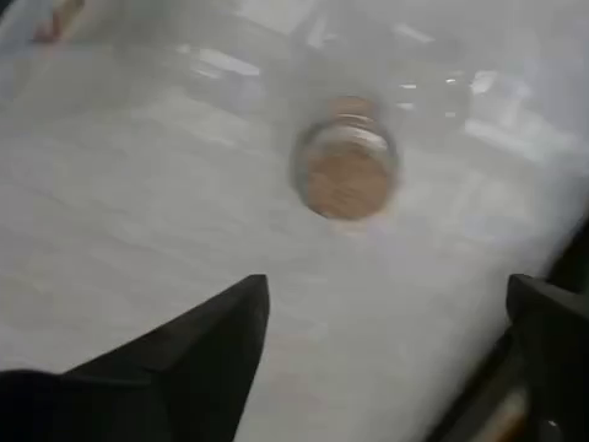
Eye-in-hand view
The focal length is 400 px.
Query: how far is the tiny cork-topped jar in front of gripper along the direction its pointing
In m, please. Number only.
Result: 0.075
Query: In the end effector's frame, what is the left/right and up/down move toward the tiny cork-topped jar? In m, please. Number only. Count right and up as positive.
Result: -0.015, 0.020
